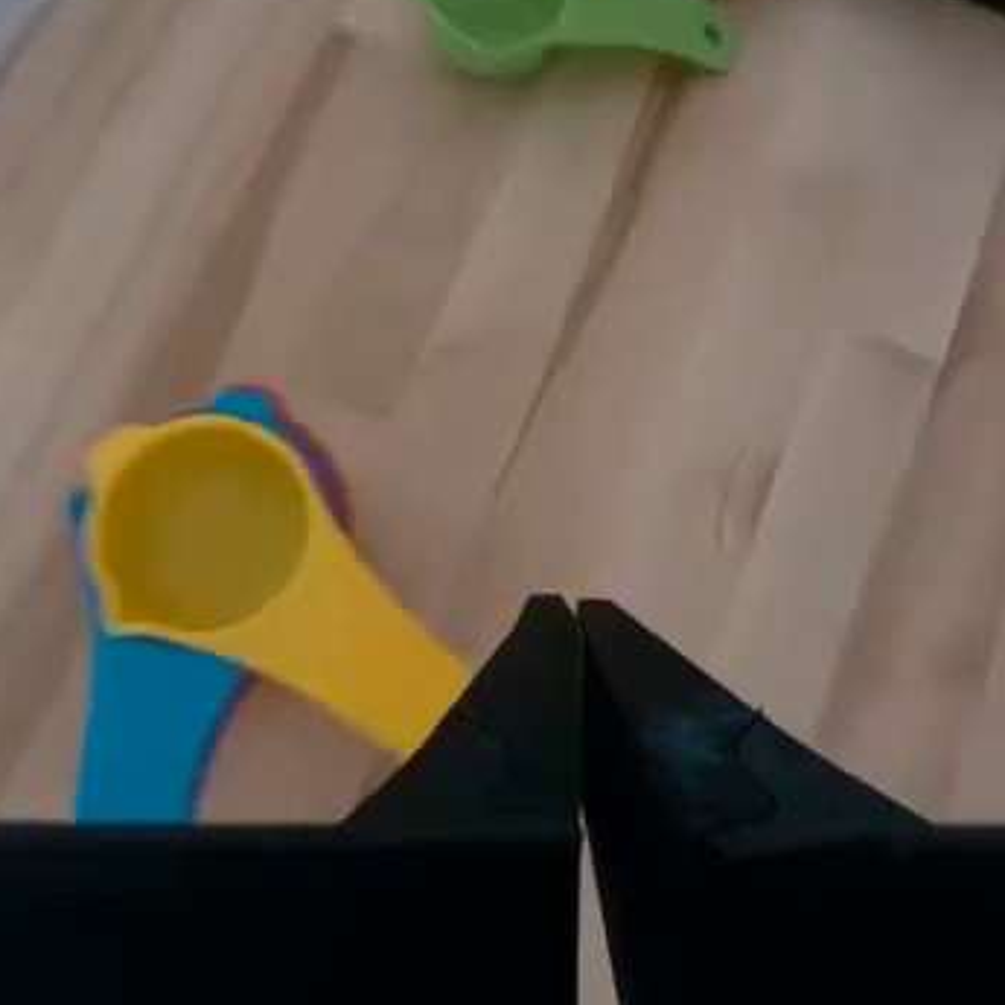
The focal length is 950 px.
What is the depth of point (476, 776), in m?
0.07
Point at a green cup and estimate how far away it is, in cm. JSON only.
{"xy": [517, 10], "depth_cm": 36.4}
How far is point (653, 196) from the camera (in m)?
0.37
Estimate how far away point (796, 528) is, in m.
0.34
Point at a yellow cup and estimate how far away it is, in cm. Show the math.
Pixel: (234, 578)
Endpoints: (94, 490), (426, 631)
Apparent size = sqrt((426 - 94)**2 + (631 - 490)**2) = 361 px
Actual size ~ 10.4 cm
Distance from the camera = focal length * actual size / apparent size = 950 * 10.4 / 361 = 27.4 cm
